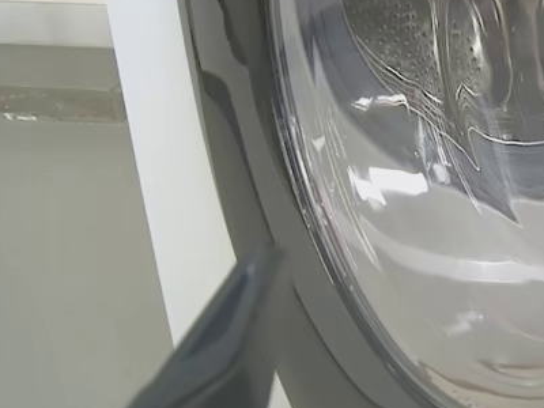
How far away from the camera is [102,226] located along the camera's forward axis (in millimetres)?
1071

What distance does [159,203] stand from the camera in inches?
21.94

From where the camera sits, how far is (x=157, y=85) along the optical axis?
0.50 metres

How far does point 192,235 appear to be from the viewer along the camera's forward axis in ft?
1.85

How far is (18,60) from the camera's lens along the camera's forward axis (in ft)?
5.06

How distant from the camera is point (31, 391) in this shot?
31.79 inches

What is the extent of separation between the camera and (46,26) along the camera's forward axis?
5.139ft

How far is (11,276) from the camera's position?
0.99 metres

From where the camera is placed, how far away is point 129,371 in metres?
0.81
